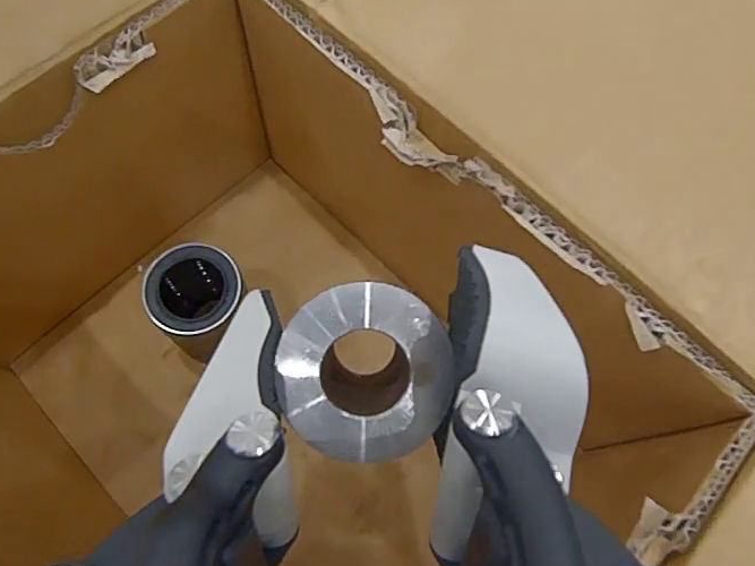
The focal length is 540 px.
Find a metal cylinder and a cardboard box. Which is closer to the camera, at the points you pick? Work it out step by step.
Metal cylinder: pixel (192, 286), depth ≈ 29.7 cm
Cardboard box: pixel (454, 42), depth ≈ 21.9 cm
Depths: 21.9 < 29.7
Closer: cardboard box
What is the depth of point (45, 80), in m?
0.221
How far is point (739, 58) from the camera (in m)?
0.198
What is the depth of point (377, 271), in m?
0.359
